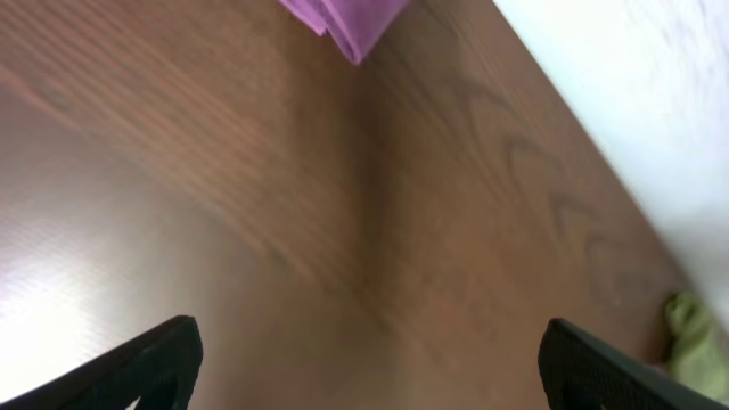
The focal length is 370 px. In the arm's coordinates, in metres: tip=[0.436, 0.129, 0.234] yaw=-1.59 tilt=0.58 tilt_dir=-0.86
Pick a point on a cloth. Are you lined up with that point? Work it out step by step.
Cloth: at (355, 21)
Spot straight below the gripper: (239, 222)
Offset right in the image ≈ 0.088 m
Offset up in the image ≈ 0.169 m
Image right, in the arm's axes = (cos(yaw), sin(yaw)) = (cos(-1.59), sin(-1.59)) = (-0.019, -1.000)
Image up, in the arm's axes = (-sin(yaw), cos(yaw)) = (1.000, -0.019)
Move = offset right × image right + offset up × image up = 0.088 × (-0.019, -1.000) + 0.169 × (1.000, -0.019) = (0.167, -0.091) m
Target = tip + move = (0.436, 0.129) + (0.167, -0.091) = (0.603, 0.038) m
Length of the move = √(0.167² + (-0.091)²) = 0.190 m
Lined up (within 0.02 m)? 0.190 ≥ 0.02, so no
